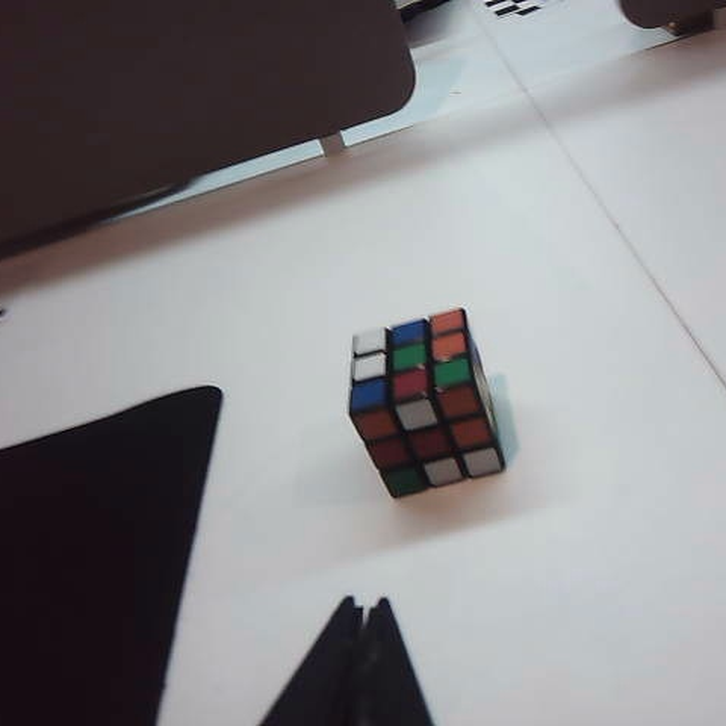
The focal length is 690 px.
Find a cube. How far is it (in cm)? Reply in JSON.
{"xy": [419, 409], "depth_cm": 29.4}
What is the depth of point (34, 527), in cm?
38.8
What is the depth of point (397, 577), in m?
0.297
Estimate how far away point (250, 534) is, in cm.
34.1
